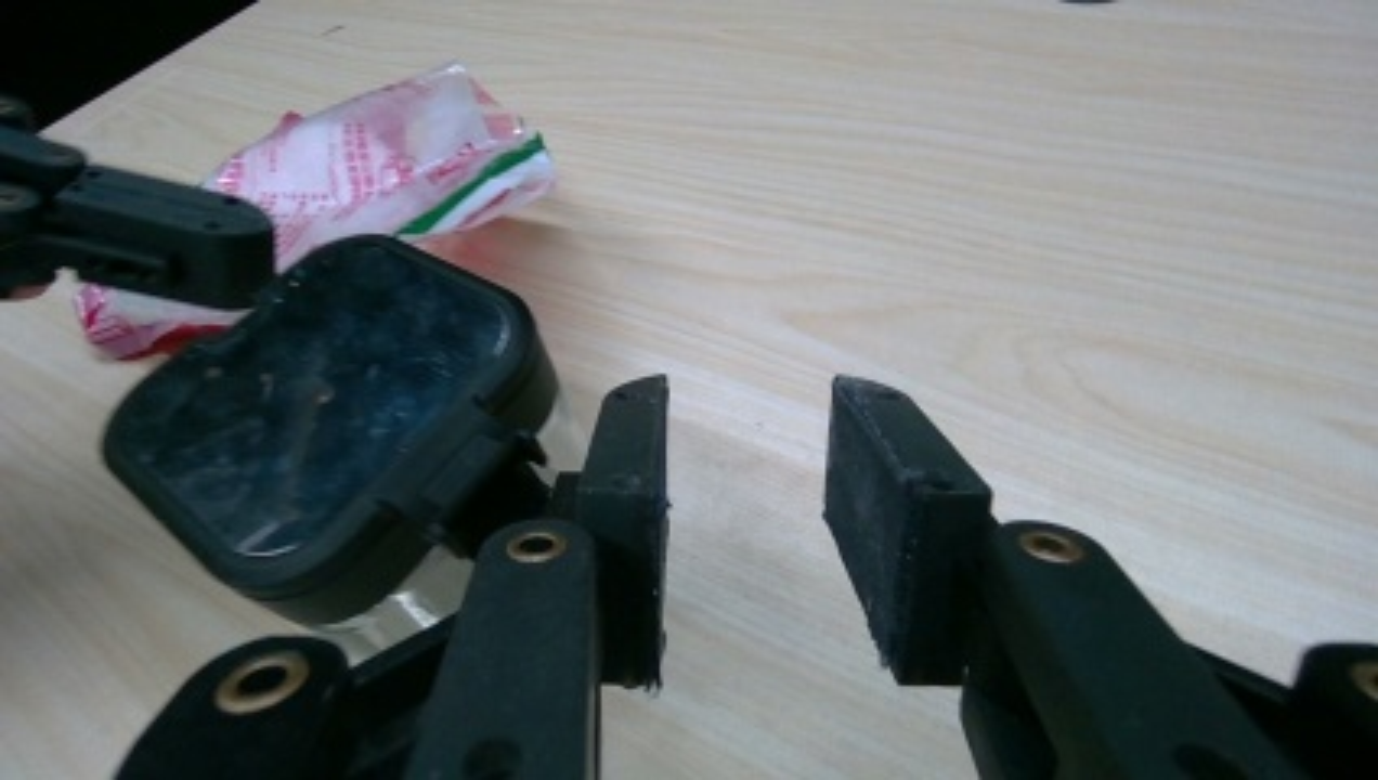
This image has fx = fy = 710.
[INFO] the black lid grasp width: 7 cm
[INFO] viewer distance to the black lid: 14 cm
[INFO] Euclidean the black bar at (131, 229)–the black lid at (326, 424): 7 cm
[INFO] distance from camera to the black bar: 15 cm
